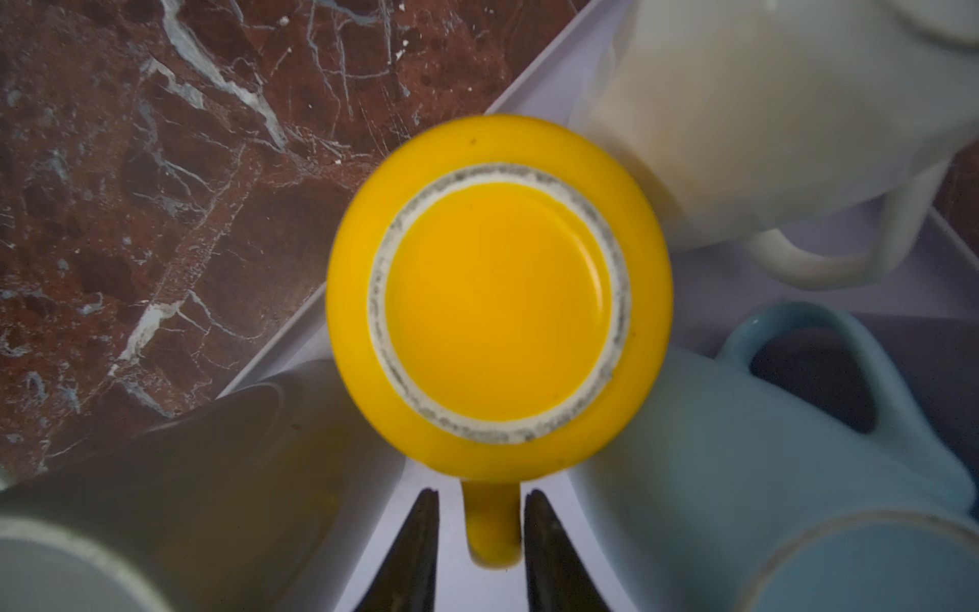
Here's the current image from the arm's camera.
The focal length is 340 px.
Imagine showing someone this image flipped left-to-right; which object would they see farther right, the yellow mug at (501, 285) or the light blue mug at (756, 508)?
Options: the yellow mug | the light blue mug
the yellow mug

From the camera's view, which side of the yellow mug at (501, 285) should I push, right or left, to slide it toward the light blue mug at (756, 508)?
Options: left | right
left

